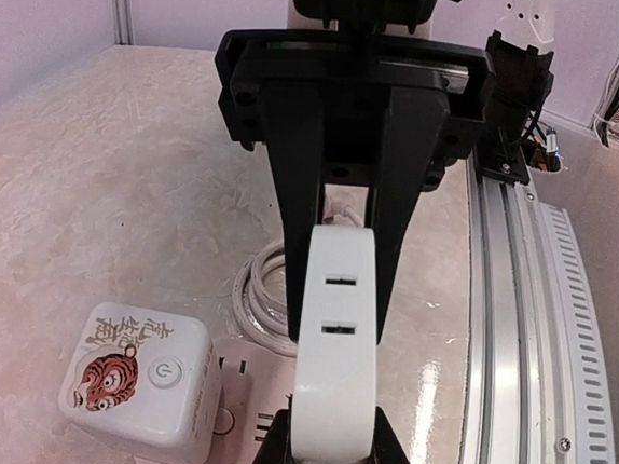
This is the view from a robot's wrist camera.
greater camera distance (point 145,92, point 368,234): point 145,92
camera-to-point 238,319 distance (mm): 247
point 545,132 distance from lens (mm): 476
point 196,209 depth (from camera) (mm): 327
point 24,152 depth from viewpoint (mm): 381
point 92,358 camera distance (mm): 130
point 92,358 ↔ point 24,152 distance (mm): 400
